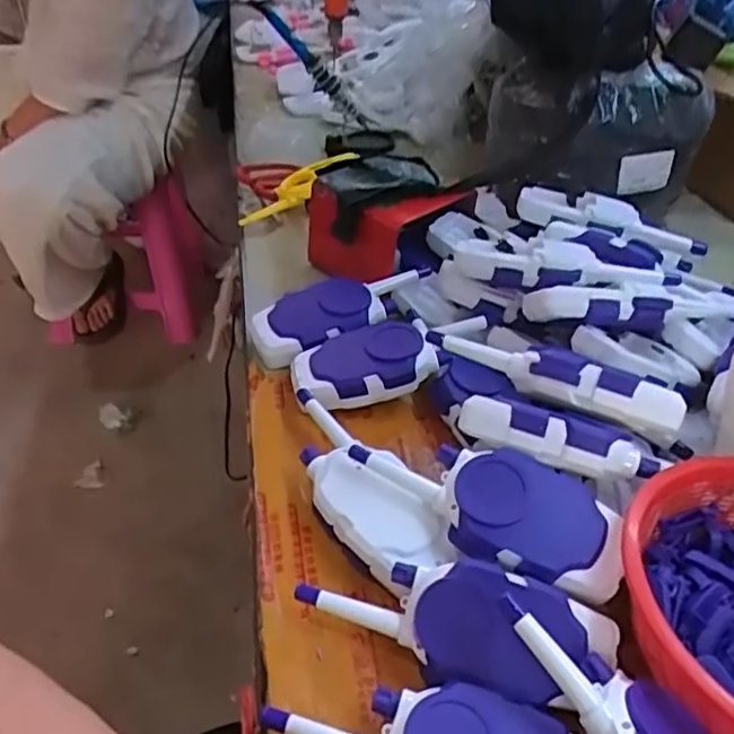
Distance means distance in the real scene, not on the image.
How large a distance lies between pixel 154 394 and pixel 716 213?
1.135 m

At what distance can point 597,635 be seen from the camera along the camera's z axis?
0.350 metres

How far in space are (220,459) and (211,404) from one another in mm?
208

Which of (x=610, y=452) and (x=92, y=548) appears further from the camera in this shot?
(x=92, y=548)

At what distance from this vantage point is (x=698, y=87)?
0.666m

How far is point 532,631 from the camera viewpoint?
1.051 feet

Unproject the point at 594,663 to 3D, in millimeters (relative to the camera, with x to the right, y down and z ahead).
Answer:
(114, 149, 339)

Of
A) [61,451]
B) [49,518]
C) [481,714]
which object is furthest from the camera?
[61,451]

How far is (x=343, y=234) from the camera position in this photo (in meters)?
0.619

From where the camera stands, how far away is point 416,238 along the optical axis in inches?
24.52

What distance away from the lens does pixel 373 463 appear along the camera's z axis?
423mm

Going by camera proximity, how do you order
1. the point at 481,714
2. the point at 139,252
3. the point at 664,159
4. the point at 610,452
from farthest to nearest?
the point at 139,252 → the point at 664,159 → the point at 610,452 → the point at 481,714

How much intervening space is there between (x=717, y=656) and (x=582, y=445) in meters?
0.129

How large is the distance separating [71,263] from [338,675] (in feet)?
3.548

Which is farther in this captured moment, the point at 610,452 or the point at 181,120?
the point at 181,120

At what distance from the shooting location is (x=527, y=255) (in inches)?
20.09

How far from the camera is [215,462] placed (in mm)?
1279

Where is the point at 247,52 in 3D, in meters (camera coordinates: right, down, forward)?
(-0.198, -0.523, 1.122)

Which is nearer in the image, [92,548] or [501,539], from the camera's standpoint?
[501,539]

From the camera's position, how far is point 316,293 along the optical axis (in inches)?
22.12

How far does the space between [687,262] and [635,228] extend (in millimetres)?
136

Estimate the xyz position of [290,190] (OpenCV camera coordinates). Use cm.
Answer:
(-8.2, -19.1, 73.0)

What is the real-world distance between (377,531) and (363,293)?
0.776 feet
